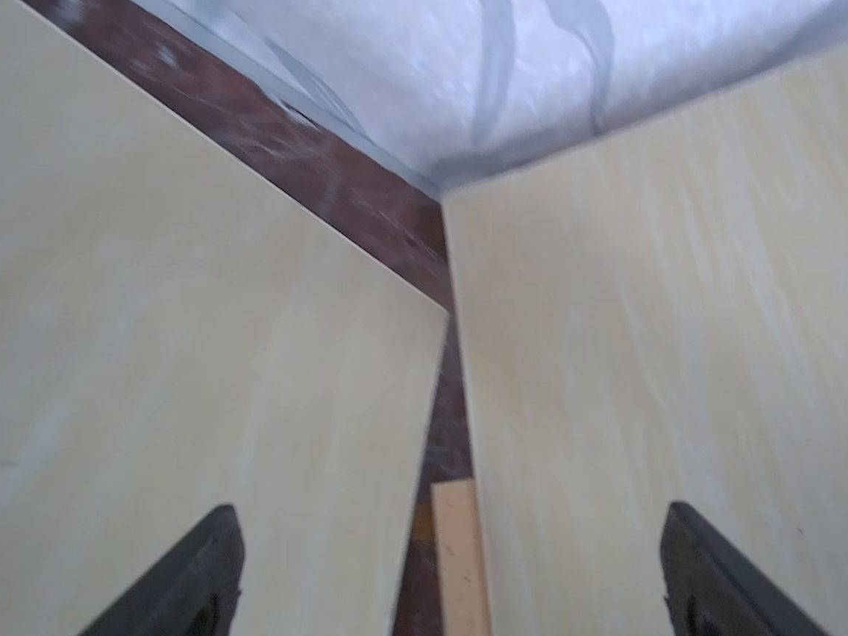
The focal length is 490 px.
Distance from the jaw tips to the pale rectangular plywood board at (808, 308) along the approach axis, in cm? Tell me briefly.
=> Estimated 12.9 centimetres.
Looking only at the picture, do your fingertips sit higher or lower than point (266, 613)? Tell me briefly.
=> In the picture, the fingertips appear higher than point (266, 613).
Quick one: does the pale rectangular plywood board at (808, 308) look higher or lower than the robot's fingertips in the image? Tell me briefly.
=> In the image, the pale rectangular plywood board at (808, 308) appears higher than the robot's fingertips.
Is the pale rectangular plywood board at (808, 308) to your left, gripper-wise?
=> No
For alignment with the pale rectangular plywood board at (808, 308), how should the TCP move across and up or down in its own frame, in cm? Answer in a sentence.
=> It's 16.5 centimetres to the right and 3.7 centimetres down in the gripper's frame.
